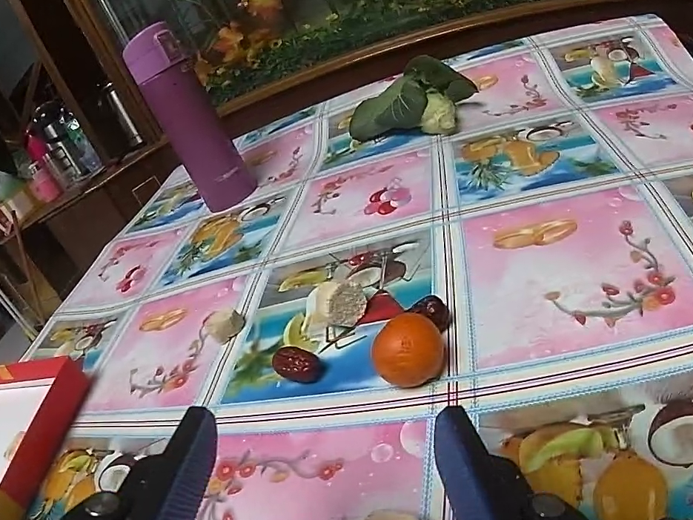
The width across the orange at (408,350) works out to 3.2 cm.
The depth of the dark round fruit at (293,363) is 23.4 cm.
